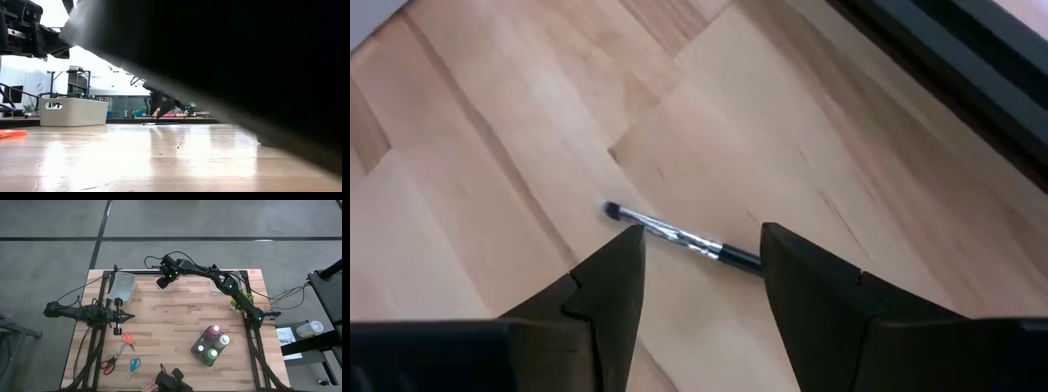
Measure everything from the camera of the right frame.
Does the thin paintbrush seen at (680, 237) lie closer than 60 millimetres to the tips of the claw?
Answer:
yes
